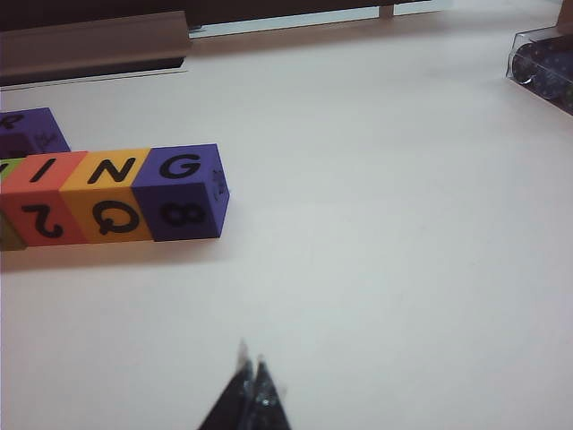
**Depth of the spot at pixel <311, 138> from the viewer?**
approximately 39.6 centimetres

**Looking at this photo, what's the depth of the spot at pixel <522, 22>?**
approximately 59.1 centimetres

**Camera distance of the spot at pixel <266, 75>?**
approximately 53.3 centimetres

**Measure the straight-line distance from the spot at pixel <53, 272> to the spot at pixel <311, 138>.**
approximately 24.4 centimetres

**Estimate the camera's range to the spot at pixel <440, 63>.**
approximately 50.6 centimetres

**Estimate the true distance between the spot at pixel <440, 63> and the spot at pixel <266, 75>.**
approximately 21.9 centimetres

